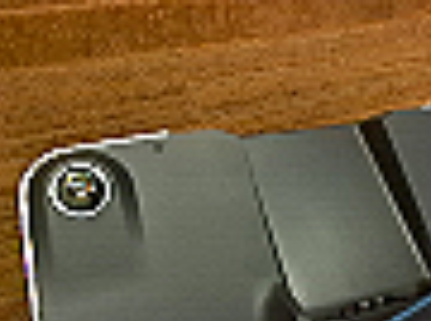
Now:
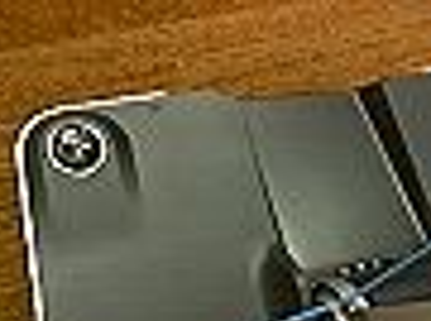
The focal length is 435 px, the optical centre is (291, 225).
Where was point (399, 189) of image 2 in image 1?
[400, 219]
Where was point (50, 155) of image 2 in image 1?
[54, 199]
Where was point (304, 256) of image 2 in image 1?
[307, 294]
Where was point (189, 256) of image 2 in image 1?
[191, 297]
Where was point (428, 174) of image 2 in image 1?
[429, 207]
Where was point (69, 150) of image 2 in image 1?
[74, 194]
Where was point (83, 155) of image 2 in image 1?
[88, 198]
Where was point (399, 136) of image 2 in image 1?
[399, 169]
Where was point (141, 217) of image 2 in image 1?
[144, 258]
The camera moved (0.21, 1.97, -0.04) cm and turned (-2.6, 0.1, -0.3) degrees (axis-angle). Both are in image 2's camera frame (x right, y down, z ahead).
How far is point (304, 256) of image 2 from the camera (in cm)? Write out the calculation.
In image 1: (307, 294)
Lens distortion: small
With the camera's turn undone = (307, 294) rotated by (2.6, -0.1, 0.3) degrees = (306, 274)
Shift in y = 274 − 256 = 18 px
Pixels from centre = 274 − 225 = 49 px
Depth = (focal length × move down − pixels from centre × move ahead) / shift = (435 × 1.97 − 49 × (-0.04)) / 18 = (856.95 − (-1.96)) / 18 = 858.91 / 18 = 47.7 cm
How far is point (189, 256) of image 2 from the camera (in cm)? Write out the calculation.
In image 1: (191, 297)
Lens distortion: small
With the camera's turn undone = (191, 297) rotated by (2.6, -0.1, 0.3) degrees = (191, 276)
Shift in y = 276 − 256 = 20 px
Pixels from centre = 276 − 225 = 51 px
Depth = (focal length × move down − pixels from centre × move ahead) / shift = (435 × 1.97 − 51 × (-0.04)) / 20 = (856.95 − (-2.04)) / 20 = 858.99 / 20 = 42.9 cm
